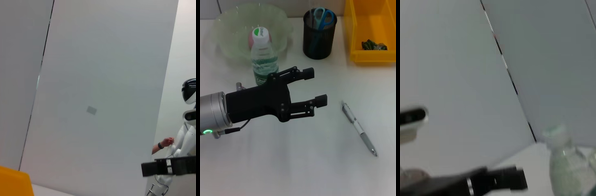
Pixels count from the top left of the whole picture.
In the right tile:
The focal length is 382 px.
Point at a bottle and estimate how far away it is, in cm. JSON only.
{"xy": [567, 169], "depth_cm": 46.6}
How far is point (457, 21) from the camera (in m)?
1.03
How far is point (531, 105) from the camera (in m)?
1.04
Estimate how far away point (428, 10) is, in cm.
99.8
